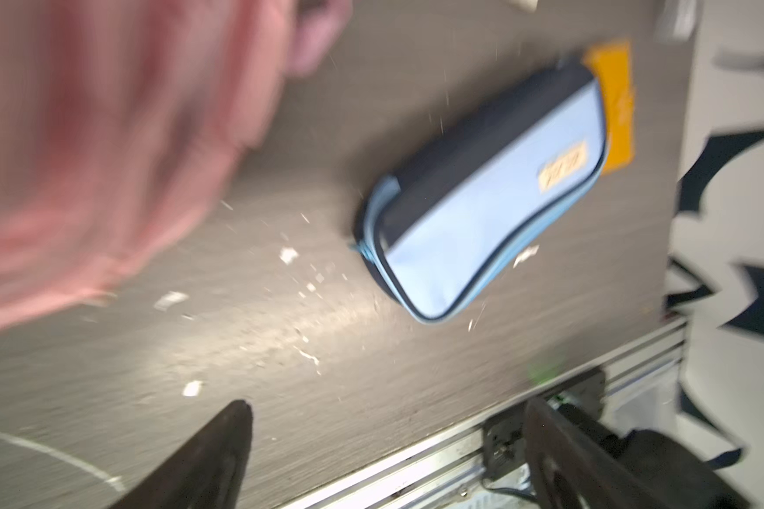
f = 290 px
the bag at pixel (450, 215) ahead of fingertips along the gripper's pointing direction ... 0.13m.
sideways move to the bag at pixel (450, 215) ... Right: 0.05m.
